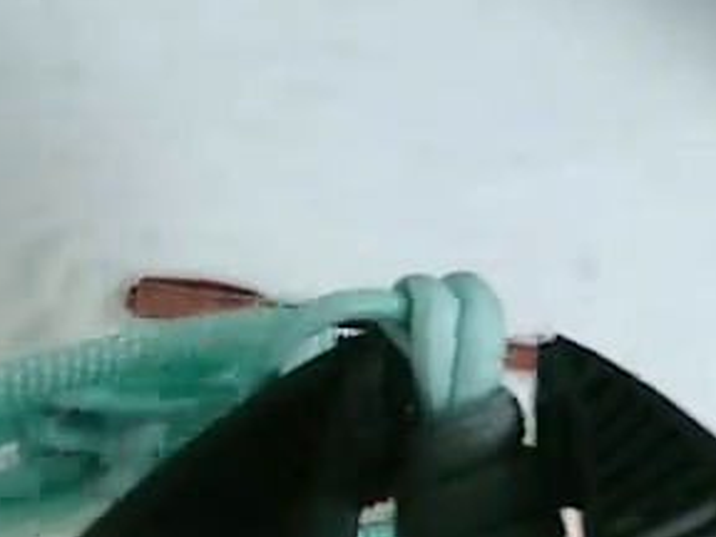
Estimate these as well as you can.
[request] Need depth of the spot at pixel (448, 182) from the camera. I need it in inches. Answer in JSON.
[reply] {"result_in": 15.7}
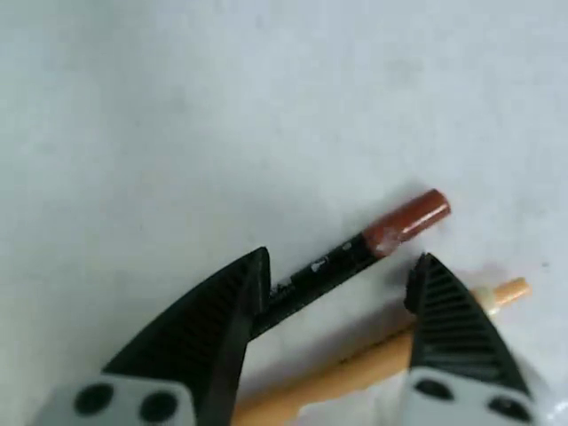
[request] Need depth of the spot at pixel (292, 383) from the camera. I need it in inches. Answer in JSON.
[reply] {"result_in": 5.7}
